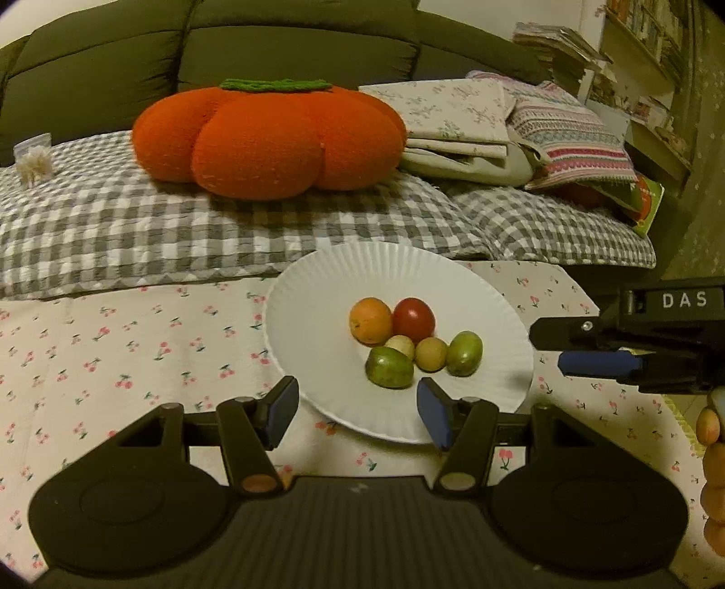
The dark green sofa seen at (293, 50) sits 613 millimetres from the camera.
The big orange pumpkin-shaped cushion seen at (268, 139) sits 275 millimetres from the camera.
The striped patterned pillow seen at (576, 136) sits 502 millimetres from the camera.
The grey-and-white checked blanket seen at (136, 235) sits 276 millimetres from the camera.
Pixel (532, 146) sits 480 millimetres from the camera.
